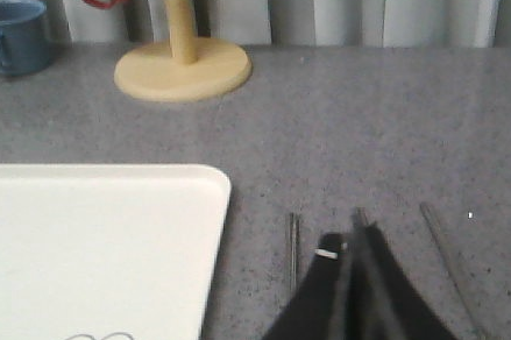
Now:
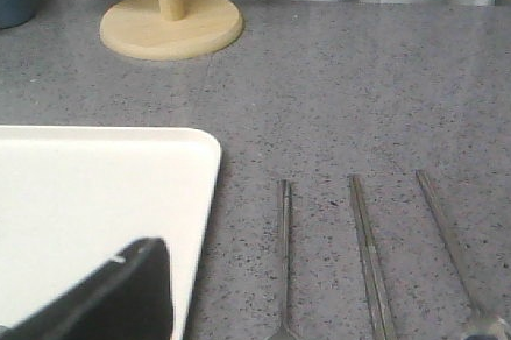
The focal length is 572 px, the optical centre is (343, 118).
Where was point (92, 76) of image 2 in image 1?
[107, 118]
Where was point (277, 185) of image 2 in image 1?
[285, 218]
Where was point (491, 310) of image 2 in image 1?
[496, 336]
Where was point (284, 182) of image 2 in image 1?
[292, 215]
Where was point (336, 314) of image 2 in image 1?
out of view
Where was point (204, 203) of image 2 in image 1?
[214, 235]
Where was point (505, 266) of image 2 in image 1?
[509, 293]
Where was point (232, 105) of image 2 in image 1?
[241, 143]
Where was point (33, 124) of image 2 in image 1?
[50, 163]
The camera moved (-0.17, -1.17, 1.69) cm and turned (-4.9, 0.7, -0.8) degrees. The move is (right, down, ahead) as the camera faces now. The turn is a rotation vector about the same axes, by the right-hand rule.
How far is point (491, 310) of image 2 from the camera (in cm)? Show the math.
In image 1: (496, 336)
Lens distortion: small
With the camera's turn undone = (496, 336) rotated by (4.9, -0.7, 0.8) degrees = (482, 283)
Shift in y = 283 - 310 = -27 px
Pixels from centre = 283 - 118 = 165 px
Depth = (focal length * move down - pixels from centre * move ahead) / shift = (572 * (-1.17) - 165 * 1.69) / (-27) = (-669.24 - 278.85) / (-27) = -948.09 / (-27) = 35.1 cm
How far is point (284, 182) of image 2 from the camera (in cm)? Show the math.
In image 1: (292, 215)
Lens distortion: small
With the camera's turn undone = (292, 215) rotated by (4.9, -0.7, 0.8) degrees = (285, 165)
Shift in y = 165 - 182 = -17 px
Pixels from centre = 165 - 118 = 47 px
Depth = (focal length * move down - pixels from centre * move ahead) / shift = (572 * (-1.17) - 47 * 1.69) / (-17) = (-669.24 - 79.43) / (-17) = -748.67 / (-17) = 44.0 cm
